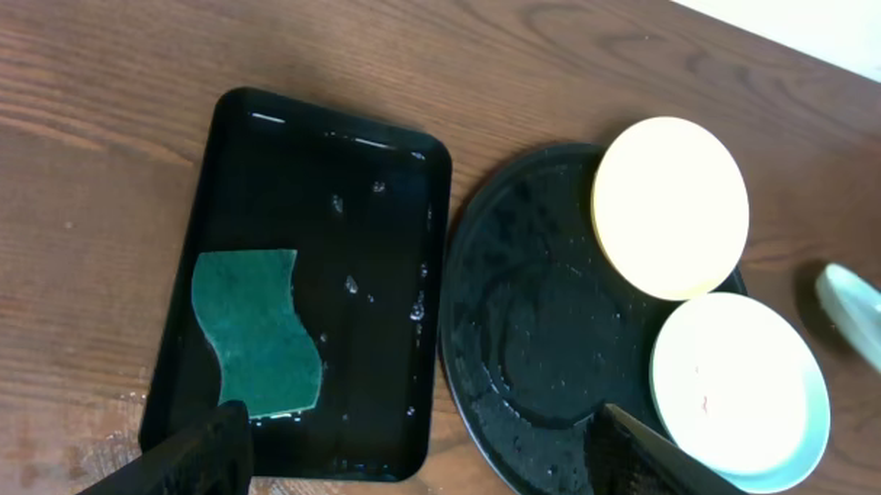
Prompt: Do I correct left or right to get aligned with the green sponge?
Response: Left

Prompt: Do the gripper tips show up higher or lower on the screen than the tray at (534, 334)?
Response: Lower

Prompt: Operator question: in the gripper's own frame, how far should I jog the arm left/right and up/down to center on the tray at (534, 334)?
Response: Right 10.3 cm, then down 17.5 cm

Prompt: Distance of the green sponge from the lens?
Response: Approximately 34.5 cm

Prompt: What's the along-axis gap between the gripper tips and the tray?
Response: Approximately 28.5 cm

